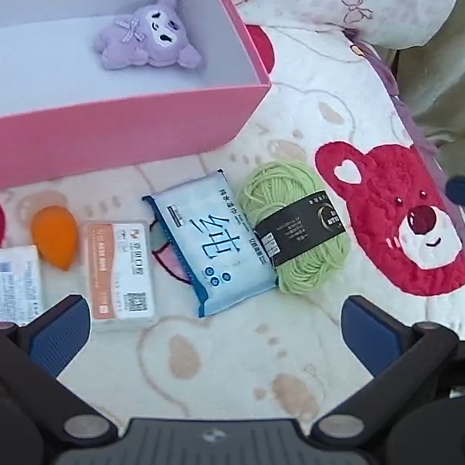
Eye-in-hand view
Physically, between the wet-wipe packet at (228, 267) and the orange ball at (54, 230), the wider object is the wet-wipe packet.
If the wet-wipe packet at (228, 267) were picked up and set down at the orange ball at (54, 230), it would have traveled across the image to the left.
